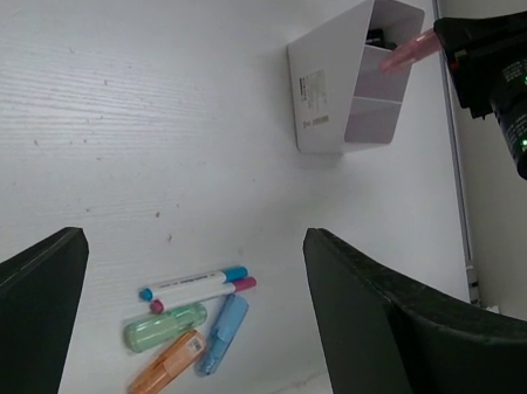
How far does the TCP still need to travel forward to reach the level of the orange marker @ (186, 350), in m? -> 0.073m
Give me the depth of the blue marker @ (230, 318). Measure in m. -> 0.468m
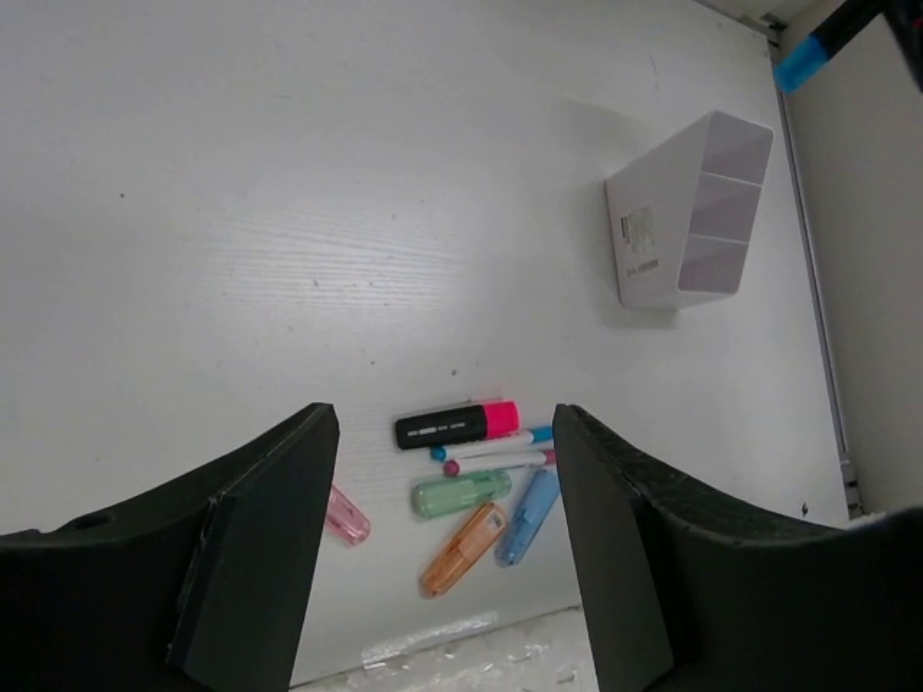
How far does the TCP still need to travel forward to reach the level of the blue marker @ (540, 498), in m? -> 0.123m
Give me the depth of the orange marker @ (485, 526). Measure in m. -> 0.443m
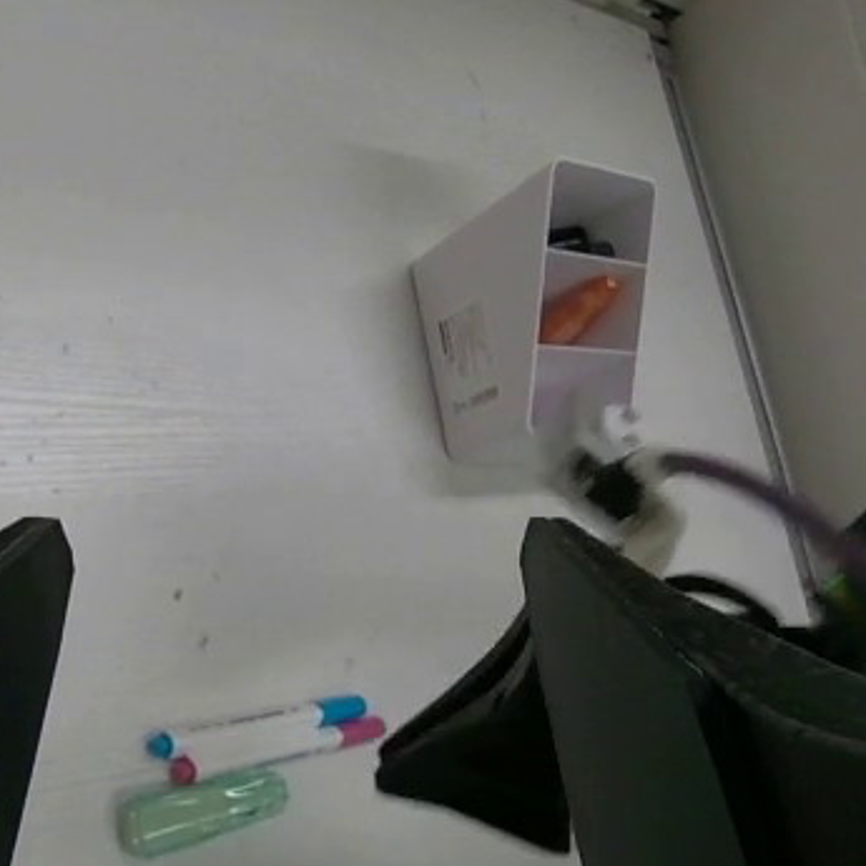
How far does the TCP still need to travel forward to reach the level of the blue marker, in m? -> 0.127m
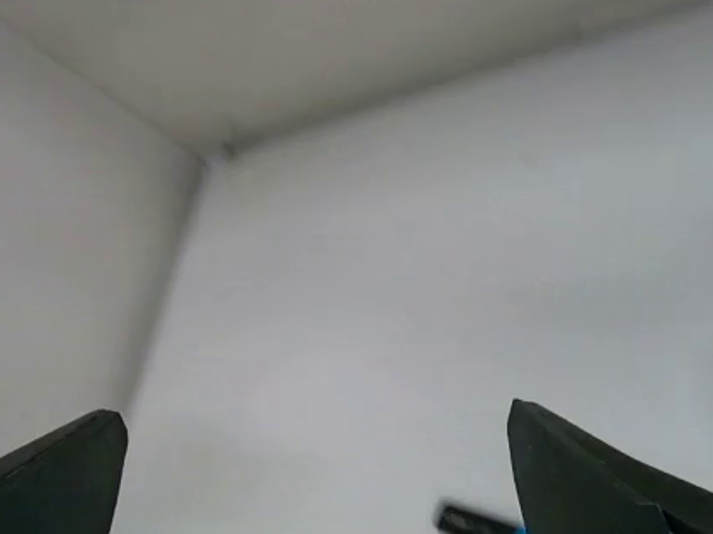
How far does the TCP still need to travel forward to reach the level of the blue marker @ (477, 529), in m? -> 0.137m
